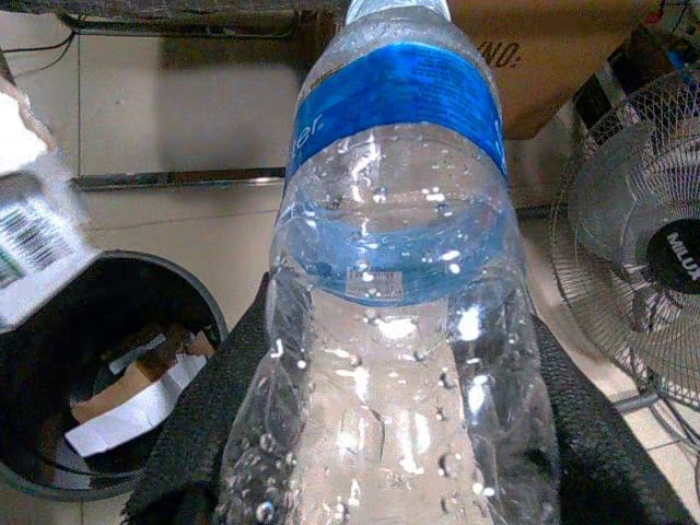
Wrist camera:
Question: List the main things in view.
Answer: Plastic bottle, black bin, fan, cardboard box, white item with a barcode, tiled floor

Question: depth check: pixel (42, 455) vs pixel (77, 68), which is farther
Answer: Pixel (77, 68)

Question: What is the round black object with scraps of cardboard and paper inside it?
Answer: It is an open bin holding some waste.

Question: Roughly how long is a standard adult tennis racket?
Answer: A standard adult tennis racket is about 69 centimetres, or 27 inches, long.

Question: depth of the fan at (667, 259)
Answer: Approx. 618 millimetres

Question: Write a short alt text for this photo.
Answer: A clear plastic bottle with a blue label is held above a tiled floor, with a black bin and a fan nearby.

